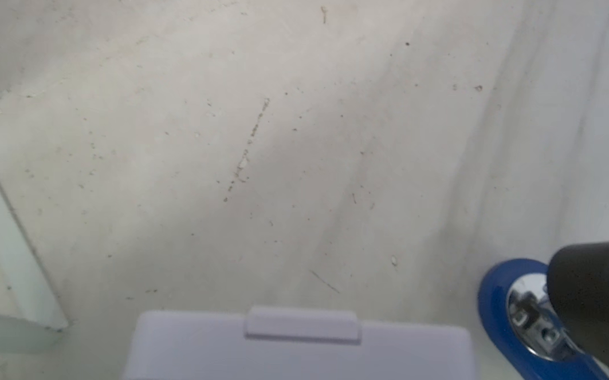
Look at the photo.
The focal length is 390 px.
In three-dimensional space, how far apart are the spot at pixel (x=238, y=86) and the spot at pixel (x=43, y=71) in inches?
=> 4.0 in
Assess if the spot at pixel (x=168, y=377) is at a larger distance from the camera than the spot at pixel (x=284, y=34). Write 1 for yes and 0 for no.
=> 0
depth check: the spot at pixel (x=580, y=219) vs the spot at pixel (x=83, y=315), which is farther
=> The spot at pixel (x=580, y=219)
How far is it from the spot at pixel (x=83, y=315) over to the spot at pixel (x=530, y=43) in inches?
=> 9.8 in
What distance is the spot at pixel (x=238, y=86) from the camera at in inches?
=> 7.6 in
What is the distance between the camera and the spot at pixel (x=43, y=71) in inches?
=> 7.5 in
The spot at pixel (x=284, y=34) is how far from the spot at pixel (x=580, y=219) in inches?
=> 6.4 in
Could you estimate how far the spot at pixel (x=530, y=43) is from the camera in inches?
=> 8.3 in
